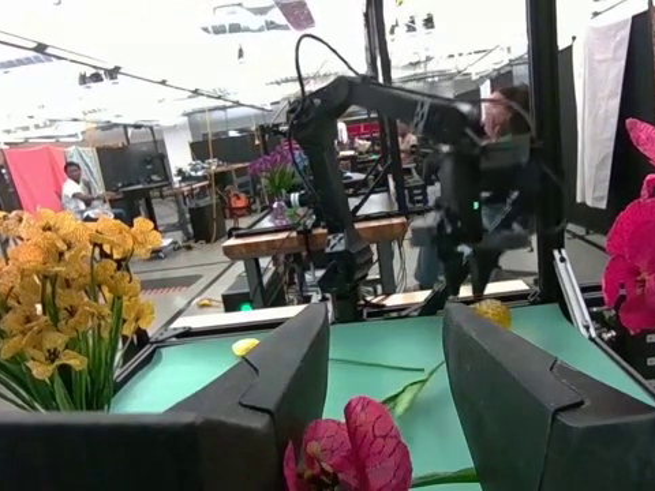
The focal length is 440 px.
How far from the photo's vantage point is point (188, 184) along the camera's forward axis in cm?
534.2

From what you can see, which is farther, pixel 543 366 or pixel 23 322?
pixel 23 322

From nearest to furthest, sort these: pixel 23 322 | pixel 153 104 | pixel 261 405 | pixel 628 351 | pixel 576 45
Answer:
1. pixel 261 405
2. pixel 23 322
3. pixel 628 351
4. pixel 576 45
5. pixel 153 104

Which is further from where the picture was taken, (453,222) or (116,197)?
(116,197)

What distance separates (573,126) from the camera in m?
3.512

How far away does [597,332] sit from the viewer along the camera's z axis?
2.128 feet

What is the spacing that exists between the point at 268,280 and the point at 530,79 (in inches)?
65.53

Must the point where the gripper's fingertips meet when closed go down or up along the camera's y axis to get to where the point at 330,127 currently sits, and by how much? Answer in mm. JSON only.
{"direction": "up", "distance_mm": 212}

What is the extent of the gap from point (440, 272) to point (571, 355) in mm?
217

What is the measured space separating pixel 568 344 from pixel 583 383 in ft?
2.168

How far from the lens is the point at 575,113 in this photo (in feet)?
11.435

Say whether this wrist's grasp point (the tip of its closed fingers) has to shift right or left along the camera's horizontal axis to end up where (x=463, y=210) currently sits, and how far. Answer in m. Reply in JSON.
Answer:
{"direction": "right", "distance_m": 0.169}

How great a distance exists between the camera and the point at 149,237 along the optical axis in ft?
1.243

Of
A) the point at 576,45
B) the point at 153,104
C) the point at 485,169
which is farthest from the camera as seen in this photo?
the point at 153,104

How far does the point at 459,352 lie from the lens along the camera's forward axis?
0.090m

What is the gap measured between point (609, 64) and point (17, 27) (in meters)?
4.537

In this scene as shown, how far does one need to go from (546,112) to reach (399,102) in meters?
0.250

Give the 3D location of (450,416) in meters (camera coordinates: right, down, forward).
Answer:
(0.149, 0.206, 0.522)

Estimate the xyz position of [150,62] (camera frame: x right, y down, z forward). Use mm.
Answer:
(-1859, -1936, 4757)

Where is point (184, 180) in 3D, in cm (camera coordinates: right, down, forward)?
(-167.8, -76.5, 531.9)

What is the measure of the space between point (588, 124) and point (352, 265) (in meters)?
3.417

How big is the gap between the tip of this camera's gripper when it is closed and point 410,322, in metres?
0.703

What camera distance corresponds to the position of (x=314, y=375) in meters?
0.082

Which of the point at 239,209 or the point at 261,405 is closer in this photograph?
the point at 261,405

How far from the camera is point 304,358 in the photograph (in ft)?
0.244

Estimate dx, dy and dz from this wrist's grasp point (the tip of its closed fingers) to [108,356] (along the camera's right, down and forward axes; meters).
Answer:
(-0.194, 0.071, 0.258)

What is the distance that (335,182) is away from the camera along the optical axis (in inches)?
29.43
